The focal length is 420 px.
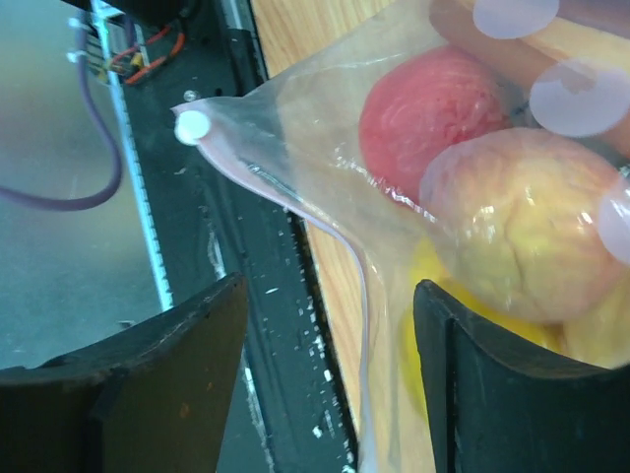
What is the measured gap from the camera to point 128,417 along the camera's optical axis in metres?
0.07

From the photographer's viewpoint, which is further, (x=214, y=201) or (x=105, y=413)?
(x=214, y=201)

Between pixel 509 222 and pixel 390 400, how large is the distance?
180 millimetres

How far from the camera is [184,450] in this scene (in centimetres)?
9.6

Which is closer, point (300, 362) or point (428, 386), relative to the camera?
point (428, 386)

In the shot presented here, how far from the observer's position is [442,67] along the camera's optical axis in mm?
160

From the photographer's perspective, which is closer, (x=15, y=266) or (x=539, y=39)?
(x=539, y=39)

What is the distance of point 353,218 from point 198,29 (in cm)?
18.7

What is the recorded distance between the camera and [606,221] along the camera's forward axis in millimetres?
115

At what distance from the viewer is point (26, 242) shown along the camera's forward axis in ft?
1.35

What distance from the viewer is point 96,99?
1.202ft

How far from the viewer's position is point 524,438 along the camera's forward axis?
0.06 metres

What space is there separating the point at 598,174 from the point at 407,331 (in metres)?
0.16

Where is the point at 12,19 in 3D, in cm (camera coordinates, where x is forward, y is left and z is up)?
(40.6, 27.8, 20.0)

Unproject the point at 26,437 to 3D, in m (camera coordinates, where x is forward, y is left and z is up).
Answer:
(0.056, 0.036, -0.025)

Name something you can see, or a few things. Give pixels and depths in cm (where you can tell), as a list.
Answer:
- zipper (302, 208)
- small white slider (192, 125)
- black rail (253, 252): 31.2 cm

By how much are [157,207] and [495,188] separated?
282mm

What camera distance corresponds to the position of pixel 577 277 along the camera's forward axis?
0.389 feet
